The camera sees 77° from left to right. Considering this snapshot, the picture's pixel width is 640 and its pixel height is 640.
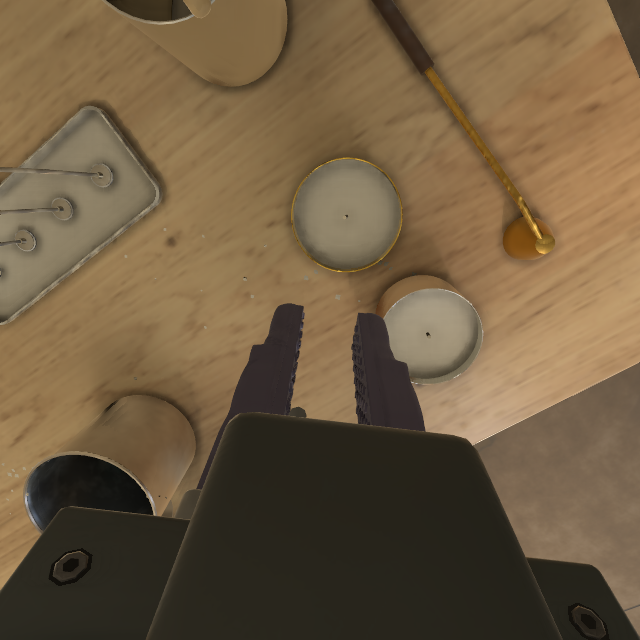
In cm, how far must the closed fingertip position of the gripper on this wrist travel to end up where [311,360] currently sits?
13.6

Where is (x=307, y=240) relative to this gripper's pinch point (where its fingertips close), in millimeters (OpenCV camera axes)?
(-11, -50, 73)

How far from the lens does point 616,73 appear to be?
0.766ft

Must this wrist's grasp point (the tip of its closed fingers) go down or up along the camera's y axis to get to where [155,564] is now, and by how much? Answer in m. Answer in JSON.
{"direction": "down", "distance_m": 0.029}

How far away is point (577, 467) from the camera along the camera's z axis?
4.085 feet

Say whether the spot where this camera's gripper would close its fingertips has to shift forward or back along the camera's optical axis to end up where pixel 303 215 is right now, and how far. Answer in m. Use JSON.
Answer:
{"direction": "forward", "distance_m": 0.069}

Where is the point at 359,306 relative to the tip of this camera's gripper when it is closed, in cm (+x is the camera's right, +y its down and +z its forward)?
(2.4, -1.2, 11.8)

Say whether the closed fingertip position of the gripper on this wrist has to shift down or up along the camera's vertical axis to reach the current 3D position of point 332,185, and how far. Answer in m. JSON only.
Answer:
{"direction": "up", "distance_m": 0.080}

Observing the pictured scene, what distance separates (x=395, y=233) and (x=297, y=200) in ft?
0.198

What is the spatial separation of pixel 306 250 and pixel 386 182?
0.060 m

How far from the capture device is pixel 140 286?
11.53 inches

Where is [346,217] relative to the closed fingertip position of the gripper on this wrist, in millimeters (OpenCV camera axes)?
(11, -61, 60)

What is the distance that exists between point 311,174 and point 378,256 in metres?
0.061

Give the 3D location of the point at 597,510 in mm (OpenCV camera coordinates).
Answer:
(886, 608, 1288)

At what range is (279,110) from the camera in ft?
0.824

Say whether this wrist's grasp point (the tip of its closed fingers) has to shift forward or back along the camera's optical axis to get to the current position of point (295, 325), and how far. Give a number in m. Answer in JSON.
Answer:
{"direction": "back", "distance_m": 0.022}

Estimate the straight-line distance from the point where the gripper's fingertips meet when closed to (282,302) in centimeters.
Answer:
12.5

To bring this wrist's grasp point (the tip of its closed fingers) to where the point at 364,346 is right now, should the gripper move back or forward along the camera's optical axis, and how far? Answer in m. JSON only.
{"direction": "back", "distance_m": 0.031}

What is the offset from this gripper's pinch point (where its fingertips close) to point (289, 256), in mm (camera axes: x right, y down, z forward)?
(-25, -47, 110)

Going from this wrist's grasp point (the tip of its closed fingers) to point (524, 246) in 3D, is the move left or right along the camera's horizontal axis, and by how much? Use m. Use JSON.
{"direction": "right", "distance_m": 0.121}
